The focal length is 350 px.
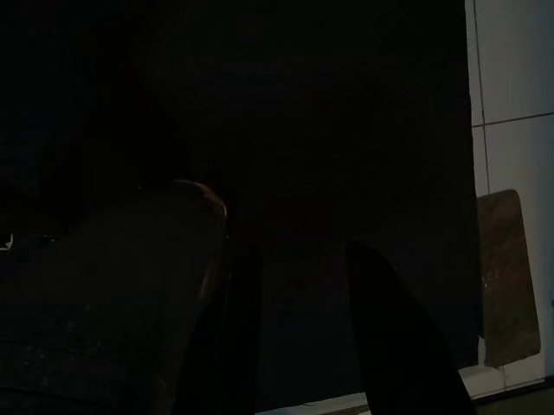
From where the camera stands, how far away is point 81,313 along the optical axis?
0.403 ft

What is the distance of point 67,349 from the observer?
11.2 cm

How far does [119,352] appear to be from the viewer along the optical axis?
11.0 centimetres

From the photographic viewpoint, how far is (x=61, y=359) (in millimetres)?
109
